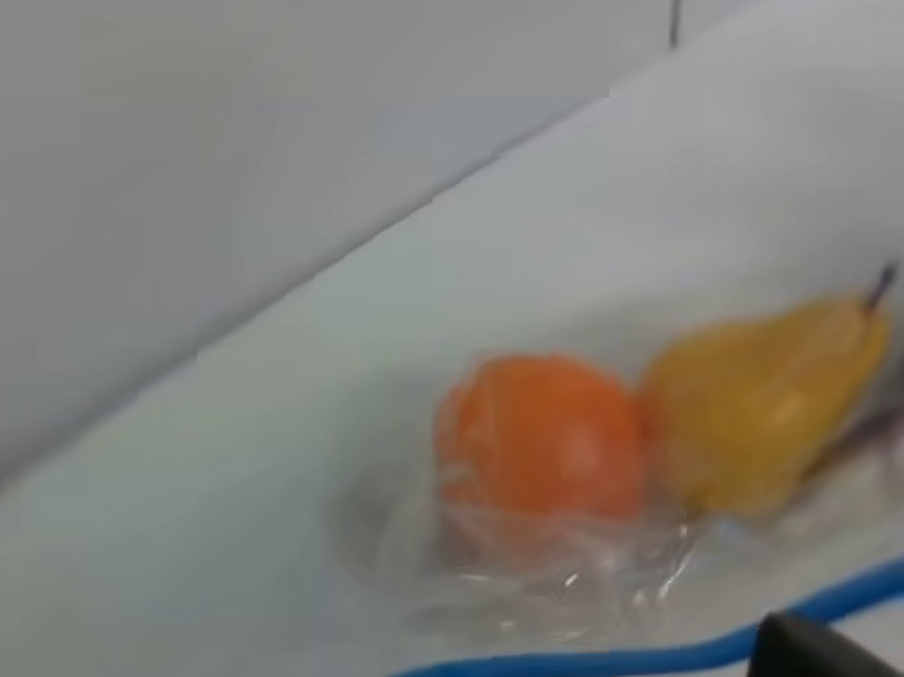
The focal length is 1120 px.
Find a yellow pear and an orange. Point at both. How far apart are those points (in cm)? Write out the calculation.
Yellow pear: at (770, 420), depth ≈ 38.5 cm
Orange: at (509, 422), depth ≈ 40.0 cm
Gap across the image ≈ 8.6 cm
Depth gap = 40.0 - 38.5 = 1.5 cm
Straight-line distance = √(gap across the image² + depth gap²) = √(8.6² + 1.5²) = 8.7 cm
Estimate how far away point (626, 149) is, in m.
0.565
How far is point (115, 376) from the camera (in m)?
0.528
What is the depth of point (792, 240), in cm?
49.8
